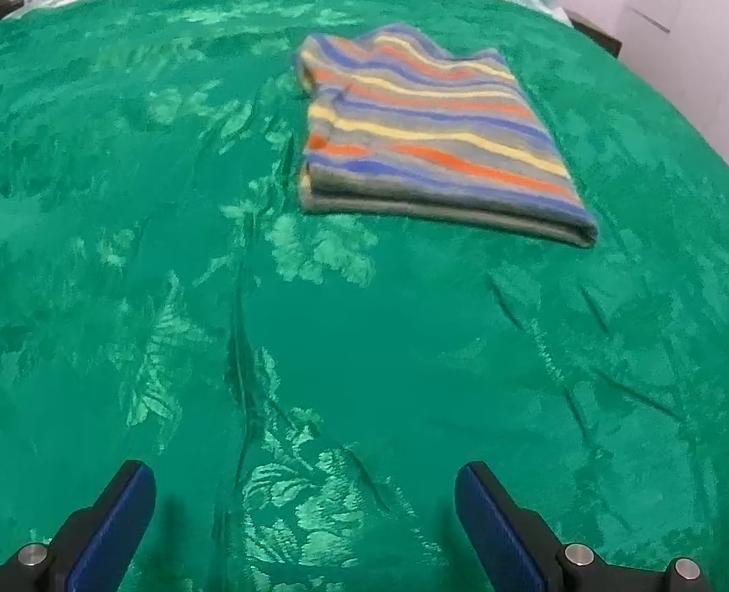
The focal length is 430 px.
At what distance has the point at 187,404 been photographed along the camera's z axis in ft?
0.47

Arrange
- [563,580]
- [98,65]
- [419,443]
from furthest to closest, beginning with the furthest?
[98,65] → [419,443] → [563,580]

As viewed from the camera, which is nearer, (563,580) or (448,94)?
(563,580)

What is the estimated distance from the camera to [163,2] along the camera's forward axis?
21.33 inches

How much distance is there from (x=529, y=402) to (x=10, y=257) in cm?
27.5

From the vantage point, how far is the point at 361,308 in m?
0.18

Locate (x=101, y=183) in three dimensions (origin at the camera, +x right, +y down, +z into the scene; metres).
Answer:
(-0.157, -0.074, 0.216)

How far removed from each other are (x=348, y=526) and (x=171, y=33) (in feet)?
1.77

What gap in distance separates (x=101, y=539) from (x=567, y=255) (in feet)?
0.85

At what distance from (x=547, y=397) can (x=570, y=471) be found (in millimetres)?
34

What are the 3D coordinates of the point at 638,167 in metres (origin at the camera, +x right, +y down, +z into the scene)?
(0.280, -0.136, 0.349)

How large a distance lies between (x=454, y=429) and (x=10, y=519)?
0.583 ft

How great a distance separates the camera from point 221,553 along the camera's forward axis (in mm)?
112

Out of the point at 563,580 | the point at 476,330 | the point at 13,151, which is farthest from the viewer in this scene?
the point at 13,151

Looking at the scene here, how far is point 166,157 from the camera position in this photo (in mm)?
236

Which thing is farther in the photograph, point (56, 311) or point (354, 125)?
point (354, 125)

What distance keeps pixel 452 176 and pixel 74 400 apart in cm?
22.1

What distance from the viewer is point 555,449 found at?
6.14 inches

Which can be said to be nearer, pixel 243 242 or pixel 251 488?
pixel 251 488

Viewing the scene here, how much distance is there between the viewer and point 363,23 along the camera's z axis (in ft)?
1.56

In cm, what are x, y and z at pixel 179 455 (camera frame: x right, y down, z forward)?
(-6.5, 5.6, 13.1)

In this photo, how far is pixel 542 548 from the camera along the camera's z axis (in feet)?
0.25

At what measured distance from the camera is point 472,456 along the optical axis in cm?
14.9
